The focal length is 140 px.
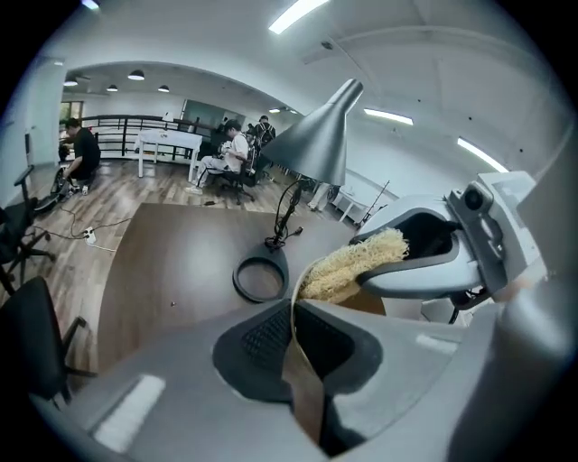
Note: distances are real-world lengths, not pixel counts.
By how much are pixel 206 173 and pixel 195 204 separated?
52.0cm

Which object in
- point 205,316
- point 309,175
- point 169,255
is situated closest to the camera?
point 309,175

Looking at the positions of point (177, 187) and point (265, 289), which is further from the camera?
point (177, 187)

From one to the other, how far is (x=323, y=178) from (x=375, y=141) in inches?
182.27

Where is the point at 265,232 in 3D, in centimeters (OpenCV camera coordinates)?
(-9.1, 0.0, 49.7)

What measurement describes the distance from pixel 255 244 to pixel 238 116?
441.4 cm

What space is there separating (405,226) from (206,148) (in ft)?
10.713

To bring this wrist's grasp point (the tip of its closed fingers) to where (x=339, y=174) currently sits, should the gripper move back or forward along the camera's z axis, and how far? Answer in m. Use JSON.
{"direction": "forward", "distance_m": 0.059}

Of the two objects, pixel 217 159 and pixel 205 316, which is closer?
pixel 205 316

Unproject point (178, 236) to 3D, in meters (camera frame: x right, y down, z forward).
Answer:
(-0.298, 0.012, 0.303)

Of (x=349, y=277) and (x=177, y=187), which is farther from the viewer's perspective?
(x=177, y=187)

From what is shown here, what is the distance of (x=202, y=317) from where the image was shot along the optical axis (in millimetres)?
195

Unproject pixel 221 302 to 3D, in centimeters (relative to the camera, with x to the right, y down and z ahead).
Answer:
(-13.5, 13.8, 23.4)

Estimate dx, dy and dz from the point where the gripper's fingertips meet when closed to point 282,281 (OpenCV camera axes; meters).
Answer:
(-0.030, 0.076, 0.233)

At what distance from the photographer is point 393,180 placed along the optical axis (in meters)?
2.981

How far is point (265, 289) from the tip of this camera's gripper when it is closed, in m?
0.221

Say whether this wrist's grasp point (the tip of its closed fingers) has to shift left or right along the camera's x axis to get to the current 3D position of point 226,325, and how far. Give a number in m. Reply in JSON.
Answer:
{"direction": "left", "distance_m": 0.041}

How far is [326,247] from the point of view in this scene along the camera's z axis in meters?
0.598

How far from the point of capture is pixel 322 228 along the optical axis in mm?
769

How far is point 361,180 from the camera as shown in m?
3.606

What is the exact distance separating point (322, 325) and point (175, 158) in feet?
12.506

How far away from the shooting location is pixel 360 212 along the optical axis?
3625mm

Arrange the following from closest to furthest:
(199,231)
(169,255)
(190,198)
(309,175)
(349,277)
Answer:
1. (349,277)
2. (309,175)
3. (169,255)
4. (199,231)
5. (190,198)

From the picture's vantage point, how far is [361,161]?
354.1 centimetres

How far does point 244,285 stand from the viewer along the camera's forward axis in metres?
0.288

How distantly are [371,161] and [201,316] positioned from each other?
4568 mm

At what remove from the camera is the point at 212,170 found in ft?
5.724
